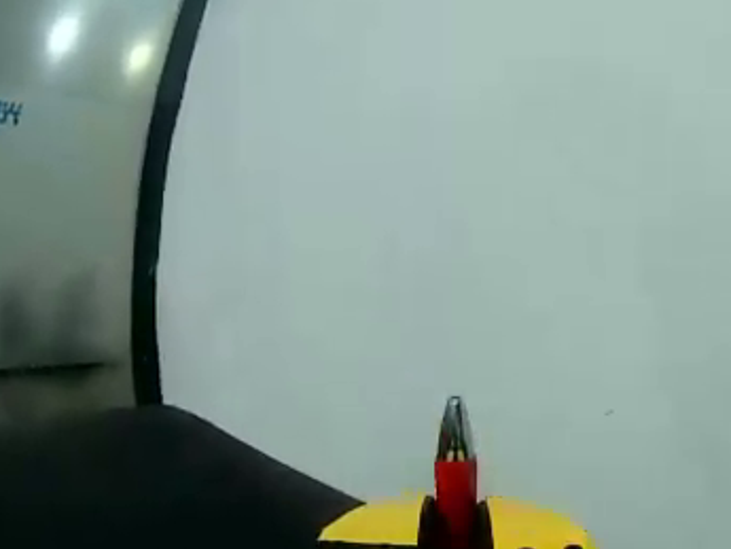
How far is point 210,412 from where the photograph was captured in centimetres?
69.9

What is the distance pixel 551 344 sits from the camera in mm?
347

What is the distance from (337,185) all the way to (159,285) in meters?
0.506

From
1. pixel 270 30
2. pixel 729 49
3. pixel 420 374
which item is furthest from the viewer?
pixel 270 30

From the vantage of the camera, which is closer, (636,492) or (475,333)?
(636,492)

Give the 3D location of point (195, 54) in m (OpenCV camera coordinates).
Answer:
(-0.374, -0.448, 0.807)

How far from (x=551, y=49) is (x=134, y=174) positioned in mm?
791

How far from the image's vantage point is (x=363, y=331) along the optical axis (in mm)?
479

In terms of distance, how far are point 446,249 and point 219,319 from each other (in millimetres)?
407

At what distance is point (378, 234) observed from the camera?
468 millimetres

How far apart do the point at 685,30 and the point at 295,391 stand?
57.8cm

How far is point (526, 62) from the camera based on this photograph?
36.6 cm

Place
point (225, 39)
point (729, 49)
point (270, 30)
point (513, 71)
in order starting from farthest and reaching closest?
point (225, 39), point (270, 30), point (513, 71), point (729, 49)

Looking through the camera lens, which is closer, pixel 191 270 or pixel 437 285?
pixel 437 285

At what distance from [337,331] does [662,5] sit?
1.554 feet

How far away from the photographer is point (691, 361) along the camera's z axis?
270 mm

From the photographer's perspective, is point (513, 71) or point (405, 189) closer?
point (513, 71)

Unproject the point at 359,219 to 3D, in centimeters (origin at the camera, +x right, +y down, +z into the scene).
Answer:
(-0.8, -6.0, 48.6)

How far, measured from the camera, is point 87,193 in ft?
2.424

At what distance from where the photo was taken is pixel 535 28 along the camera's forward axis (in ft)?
1.181

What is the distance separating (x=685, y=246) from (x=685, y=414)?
5.29 inches

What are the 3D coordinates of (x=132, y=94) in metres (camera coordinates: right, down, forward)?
(-0.497, -0.361, 0.781)

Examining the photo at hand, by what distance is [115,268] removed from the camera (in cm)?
79.9
